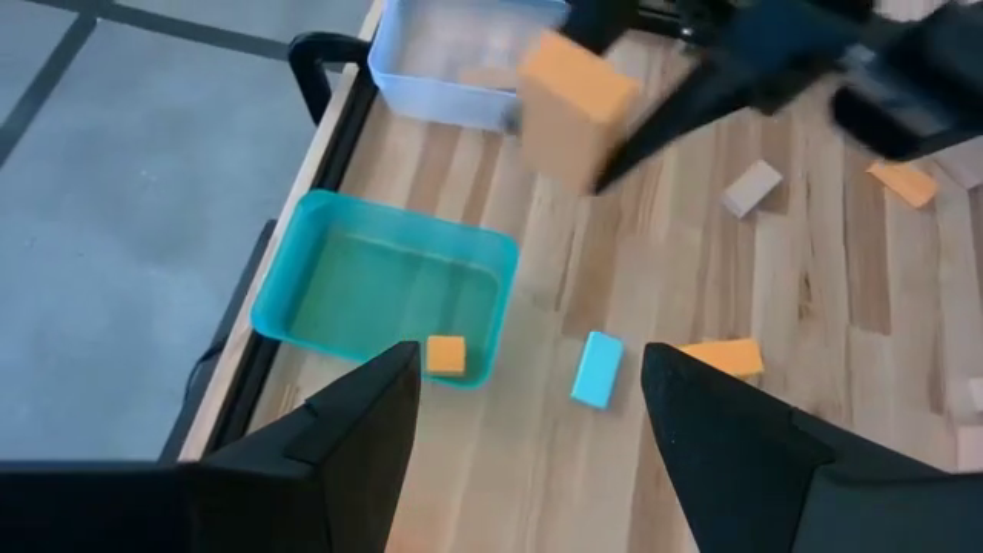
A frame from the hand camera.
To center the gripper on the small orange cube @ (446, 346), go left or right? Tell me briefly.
With the gripper as reference, the small orange cube @ (446, 346) sits to the left.
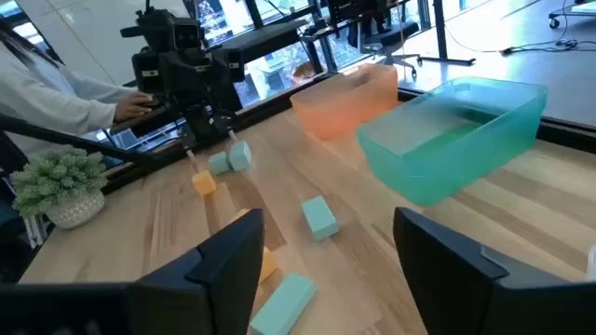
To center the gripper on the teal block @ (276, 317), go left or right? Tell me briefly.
With the gripper as reference, the teal block @ (276, 317) sits to the left.
